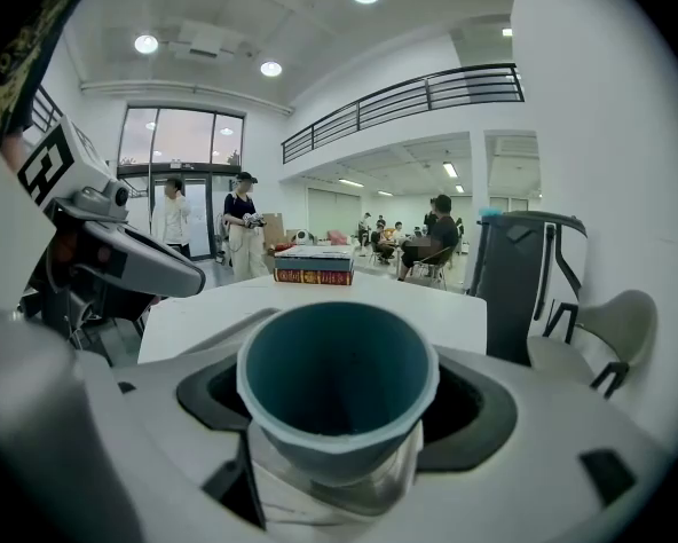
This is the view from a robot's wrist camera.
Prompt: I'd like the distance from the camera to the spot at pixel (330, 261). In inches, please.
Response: 21.3 in.

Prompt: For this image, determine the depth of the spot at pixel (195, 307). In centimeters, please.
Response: Roughly 38.3 cm from the viewpoint.

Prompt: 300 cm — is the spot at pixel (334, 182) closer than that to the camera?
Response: no

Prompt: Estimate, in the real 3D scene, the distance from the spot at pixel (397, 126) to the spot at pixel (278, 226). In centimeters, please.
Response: roughly 432.0 cm

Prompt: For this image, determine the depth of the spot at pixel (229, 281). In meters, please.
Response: It's roughly 3.019 m from the lens.

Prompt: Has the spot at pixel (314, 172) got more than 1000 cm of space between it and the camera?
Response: no

